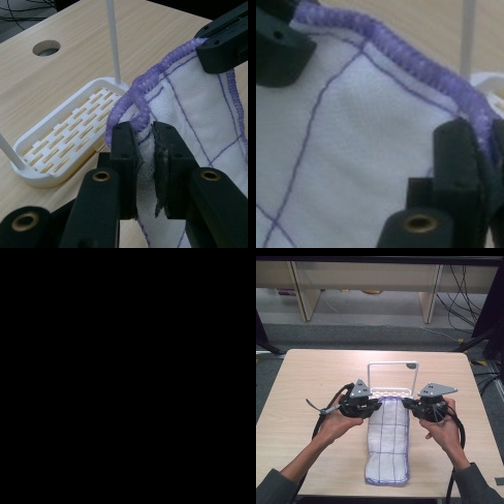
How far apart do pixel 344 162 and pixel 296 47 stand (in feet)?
0.129

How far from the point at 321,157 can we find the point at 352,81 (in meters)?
0.034

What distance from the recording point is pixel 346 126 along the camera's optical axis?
13.1 cm

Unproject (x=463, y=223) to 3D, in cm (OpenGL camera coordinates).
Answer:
(1.5, -1.8, -7.5)

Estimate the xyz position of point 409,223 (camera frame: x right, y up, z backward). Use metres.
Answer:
(0.005, -0.016, -0.069)

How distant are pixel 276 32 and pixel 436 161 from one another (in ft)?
0.253

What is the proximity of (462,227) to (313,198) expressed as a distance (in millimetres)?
96

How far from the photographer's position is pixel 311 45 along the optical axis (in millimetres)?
132

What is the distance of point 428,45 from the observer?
0.366 meters

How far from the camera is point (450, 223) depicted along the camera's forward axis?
68mm

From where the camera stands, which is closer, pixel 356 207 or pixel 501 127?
pixel 501 127

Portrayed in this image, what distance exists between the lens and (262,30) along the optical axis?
134mm

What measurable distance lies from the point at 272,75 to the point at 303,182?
0.044 m

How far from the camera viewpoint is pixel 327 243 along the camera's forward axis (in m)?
0.167

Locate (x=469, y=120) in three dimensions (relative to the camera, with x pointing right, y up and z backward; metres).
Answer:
(0.022, 0.001, -0.103)

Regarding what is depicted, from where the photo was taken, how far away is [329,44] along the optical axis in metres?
0.131

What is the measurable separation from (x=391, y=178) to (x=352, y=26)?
0.046 meters

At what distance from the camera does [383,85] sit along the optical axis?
119 millimetres

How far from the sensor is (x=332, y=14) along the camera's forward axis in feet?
0.423
